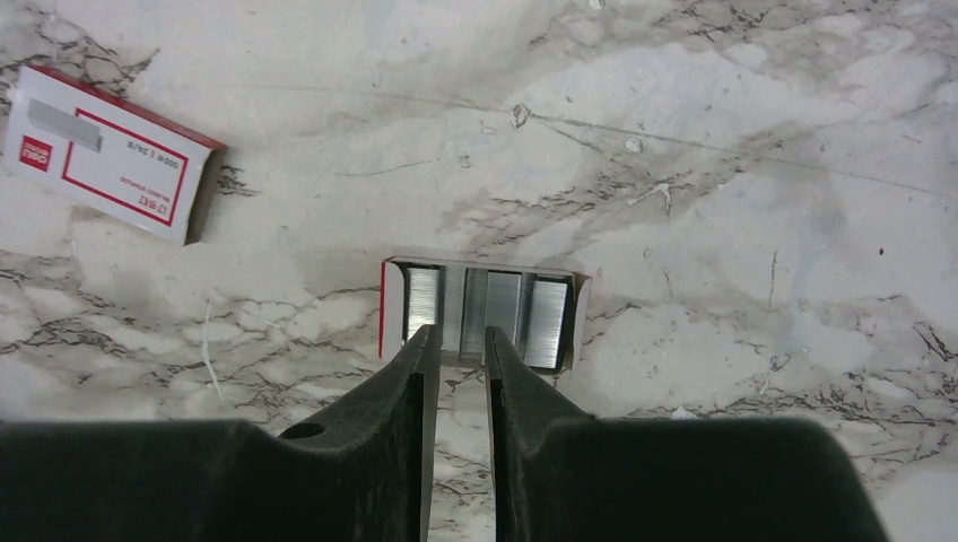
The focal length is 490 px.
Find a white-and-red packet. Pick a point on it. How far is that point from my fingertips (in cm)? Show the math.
Where the fingertips would meet: at (464, 336), depth ≈ 14.9 cm
White-and-red packet: at (90, 146), depth ≈ 17.1 cm
Ahead = object depth - fingertip depth = 17.1 - 14.9 = 2.2 cm
Right of the fingertips ≈ -13.3 cm
Down from the fingertips ≈ -6.4 cm
Distance = sqrt(ahead^2 + right^2 + down^2) = sqrt(2.2^2 + (-13.3)^2 + (-6.4)^2) = 14.9 cm
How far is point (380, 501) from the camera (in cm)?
6.3
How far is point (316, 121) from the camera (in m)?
0.176
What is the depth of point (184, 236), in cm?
17.7
